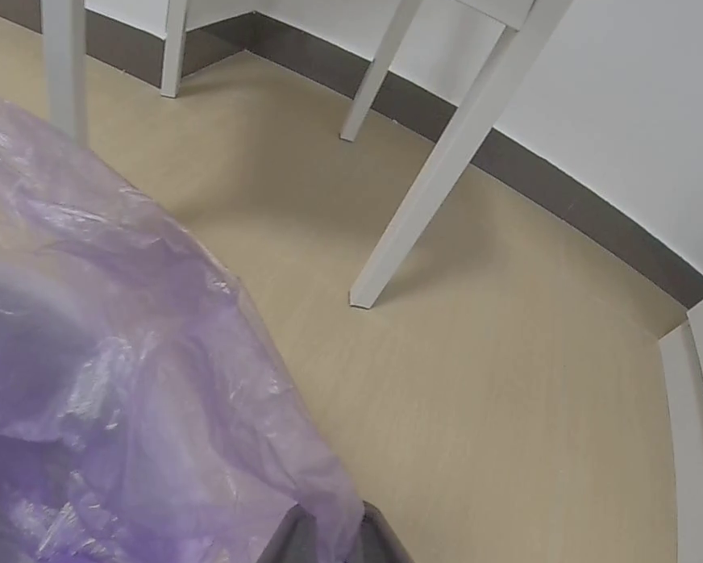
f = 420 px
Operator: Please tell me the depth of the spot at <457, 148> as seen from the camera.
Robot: 13.7 in
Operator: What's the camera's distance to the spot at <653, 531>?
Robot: 18.1 in
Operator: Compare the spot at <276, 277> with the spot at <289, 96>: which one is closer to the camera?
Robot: The spot at <276, 277>
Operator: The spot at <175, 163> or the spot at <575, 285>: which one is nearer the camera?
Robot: The spot at <175, 163>
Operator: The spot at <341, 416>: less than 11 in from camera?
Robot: No
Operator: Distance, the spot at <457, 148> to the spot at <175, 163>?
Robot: 16.0 in
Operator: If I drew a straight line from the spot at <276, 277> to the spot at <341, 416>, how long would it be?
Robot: 7.2 in
